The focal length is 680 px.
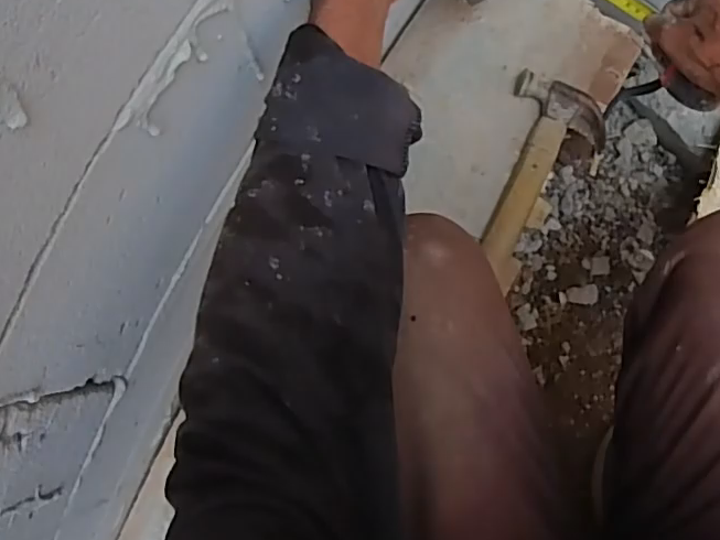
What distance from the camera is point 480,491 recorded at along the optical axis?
0.348 m

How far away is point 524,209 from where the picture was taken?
69.7 cm

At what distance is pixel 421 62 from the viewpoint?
2.420 feet

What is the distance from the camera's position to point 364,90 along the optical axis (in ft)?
1.075

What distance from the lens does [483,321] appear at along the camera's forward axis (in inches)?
14.63

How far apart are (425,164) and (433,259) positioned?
374 mm

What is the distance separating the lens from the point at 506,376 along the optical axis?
370mm

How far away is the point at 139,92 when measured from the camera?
276 millimetres

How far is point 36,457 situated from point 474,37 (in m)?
0.624

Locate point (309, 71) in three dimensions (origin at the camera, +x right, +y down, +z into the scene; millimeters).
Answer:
(-27, -97, 324)

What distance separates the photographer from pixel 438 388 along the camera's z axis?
0.352m

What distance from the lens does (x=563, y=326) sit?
2.392 feet

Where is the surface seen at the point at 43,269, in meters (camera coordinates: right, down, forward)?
(-0.140, -0.001, 0.275)

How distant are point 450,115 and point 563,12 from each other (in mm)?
192

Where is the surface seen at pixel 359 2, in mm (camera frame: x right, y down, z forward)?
(-5, -141, 341)
